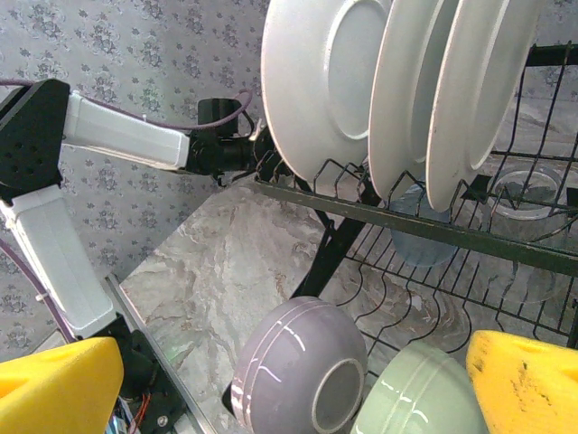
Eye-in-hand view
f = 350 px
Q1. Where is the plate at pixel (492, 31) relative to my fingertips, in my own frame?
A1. 0.101 m to the right, then 0.082 m up, then 0.129 m forward

